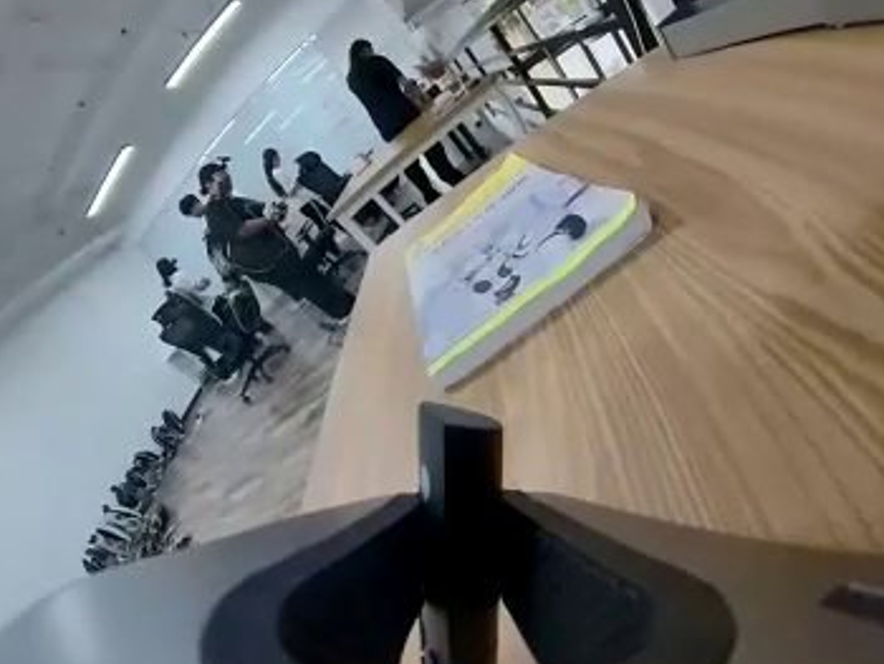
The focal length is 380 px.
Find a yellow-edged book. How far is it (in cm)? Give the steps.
Pixel: (531, 236)
Edges: (417, 320), (593, 184)
Size in pixels = √((593 − 417)² + (320 − 184)²) = 222 px
Actual size ≈ 18.7 cm
Distance = focal length × actual size / size in pixels = 380 × 18.7 / 222 = 32.0 cm
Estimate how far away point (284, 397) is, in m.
2.689
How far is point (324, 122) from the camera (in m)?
4.697
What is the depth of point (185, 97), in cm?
413.6
